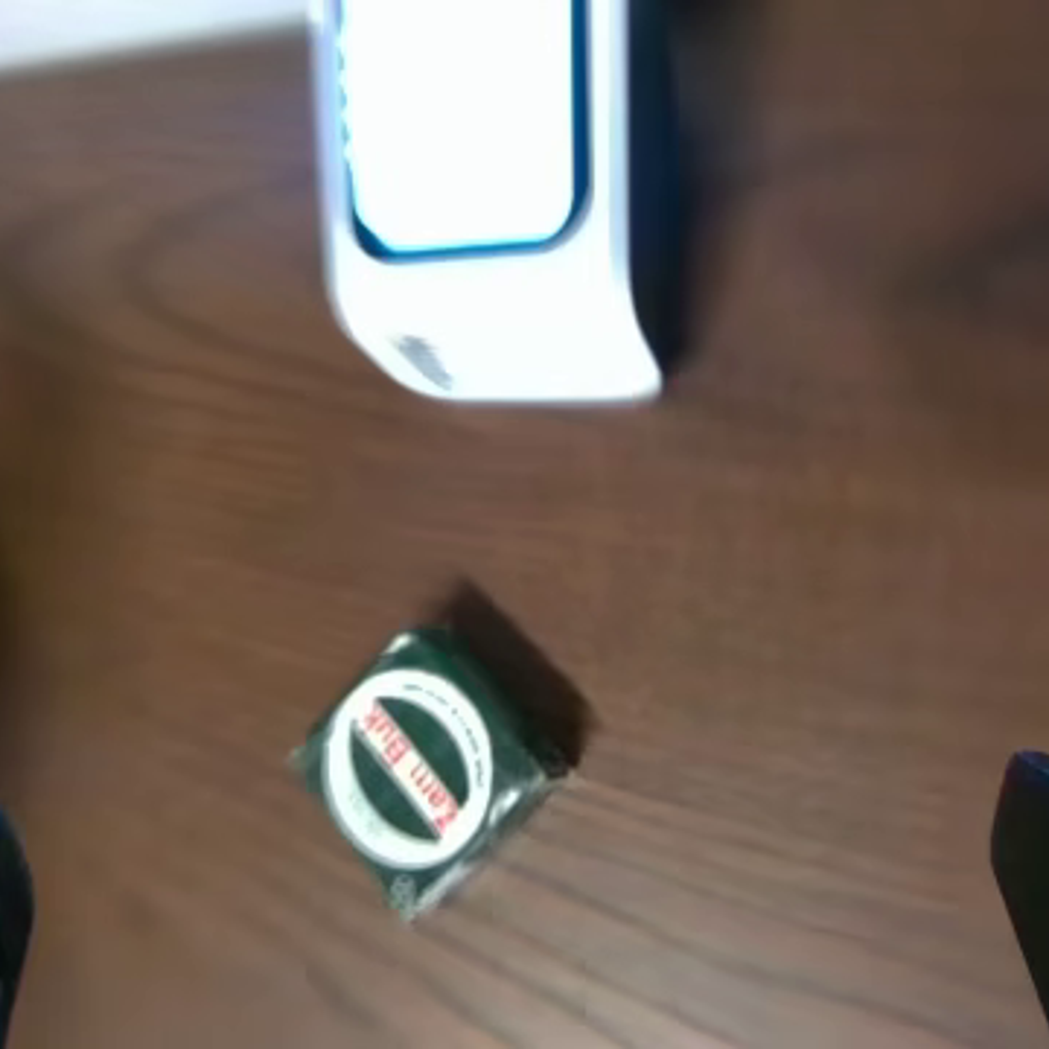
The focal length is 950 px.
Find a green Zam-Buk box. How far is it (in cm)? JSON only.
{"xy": [423, 767], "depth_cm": 27.3}
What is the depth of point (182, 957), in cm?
32.9
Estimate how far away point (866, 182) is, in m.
0.271
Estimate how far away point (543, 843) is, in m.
0.280
